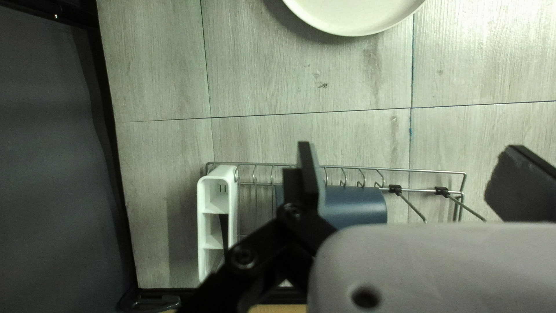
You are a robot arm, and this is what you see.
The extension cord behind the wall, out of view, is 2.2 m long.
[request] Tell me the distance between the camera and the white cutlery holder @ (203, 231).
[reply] I'd estimate 420 millimetres.
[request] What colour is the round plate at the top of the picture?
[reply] White or off-white
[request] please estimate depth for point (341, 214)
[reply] Estimated at 420 millimetres.
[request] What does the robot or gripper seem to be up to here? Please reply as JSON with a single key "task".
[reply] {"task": "possibly handling dishes around a wire rack"}
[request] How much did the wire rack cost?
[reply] I can't tell the rack's price from a photo.
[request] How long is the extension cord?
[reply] 2.2 m
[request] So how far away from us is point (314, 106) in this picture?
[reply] It's roughly 477 millimetres from the lens.
